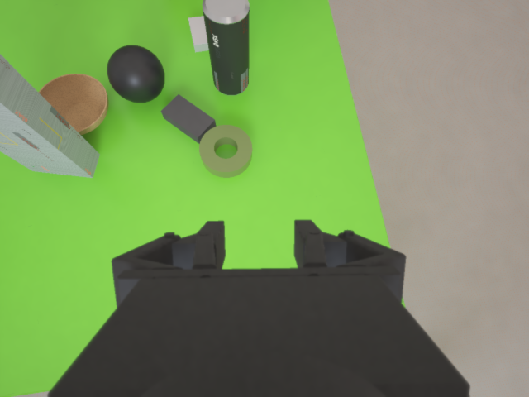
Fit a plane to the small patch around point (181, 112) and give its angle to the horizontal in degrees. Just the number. 0
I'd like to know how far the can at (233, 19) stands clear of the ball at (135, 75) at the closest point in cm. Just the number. 6.5
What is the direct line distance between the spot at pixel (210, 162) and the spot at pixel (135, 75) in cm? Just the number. 14.3
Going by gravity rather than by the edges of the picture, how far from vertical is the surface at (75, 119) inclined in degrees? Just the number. 90
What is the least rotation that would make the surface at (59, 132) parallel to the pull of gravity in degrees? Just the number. 0
